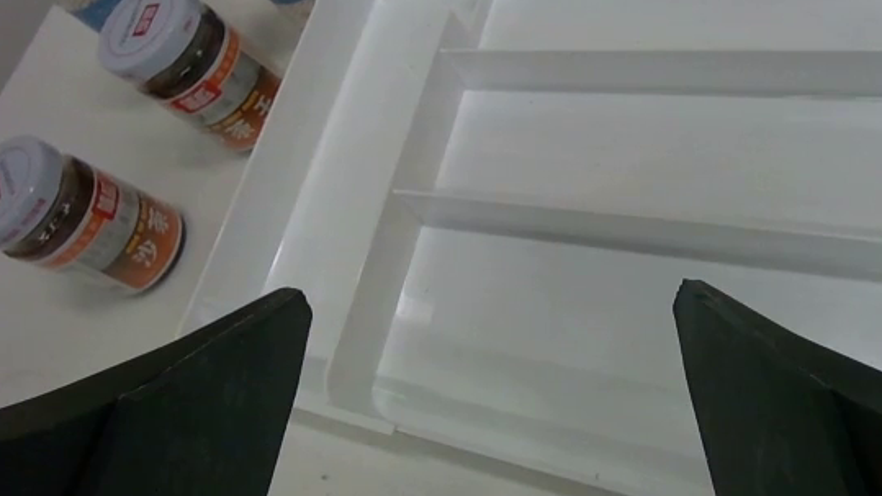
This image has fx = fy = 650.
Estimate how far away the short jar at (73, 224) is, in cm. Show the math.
True span ≈ 5.7 cm
Endpoints: (54, 269), (98, 170)
Apparent span = √((98 − 54)² + (269 − 170)²) = 108 px
Distance from the camera = focal length × true span / apparent span = 650 × 5.7 / 108 = 34.3 cm
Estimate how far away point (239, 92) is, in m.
0.367
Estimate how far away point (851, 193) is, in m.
0.262
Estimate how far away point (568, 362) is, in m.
0.278
